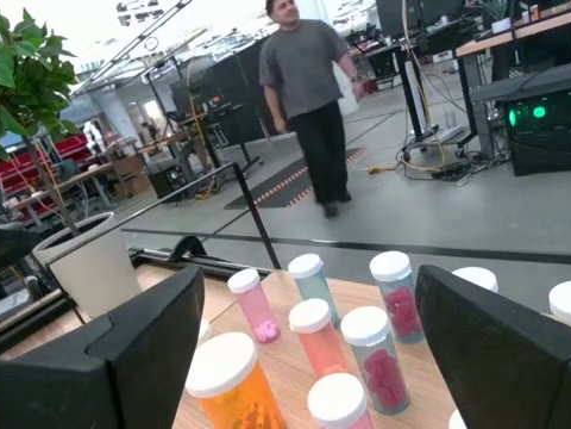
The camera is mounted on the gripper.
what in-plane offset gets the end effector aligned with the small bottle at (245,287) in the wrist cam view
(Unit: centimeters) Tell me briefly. Just 3.7 centimetres left and 10.8 centimetres down.
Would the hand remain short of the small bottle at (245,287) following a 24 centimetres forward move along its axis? no
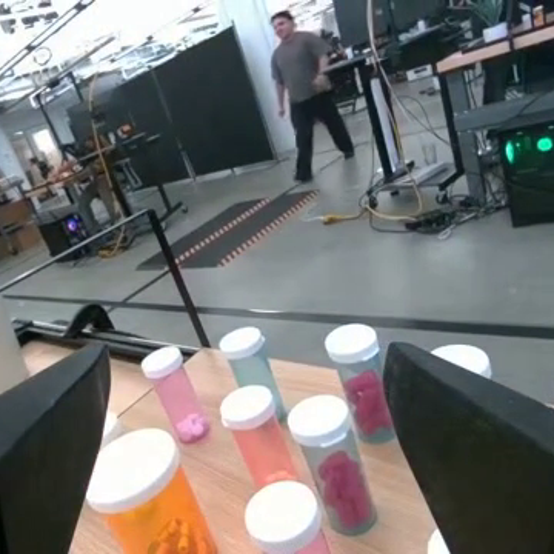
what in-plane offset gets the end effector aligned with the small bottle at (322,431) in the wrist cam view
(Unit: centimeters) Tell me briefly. Just 3.8 centimetres right and 7.6 centimetres down.
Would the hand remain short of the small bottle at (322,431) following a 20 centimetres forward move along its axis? no
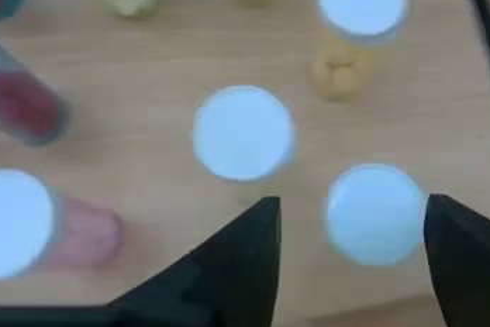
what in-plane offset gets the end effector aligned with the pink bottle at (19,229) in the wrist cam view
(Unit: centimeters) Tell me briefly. Just 8.3 centimetres left and 0.4 centimetres down.
